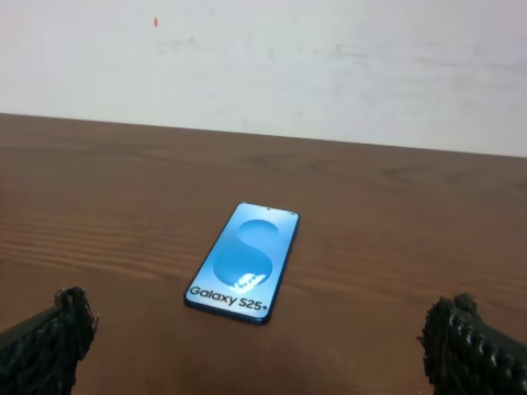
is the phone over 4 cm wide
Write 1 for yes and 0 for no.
1

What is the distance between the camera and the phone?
Roughly 30.9 cm.

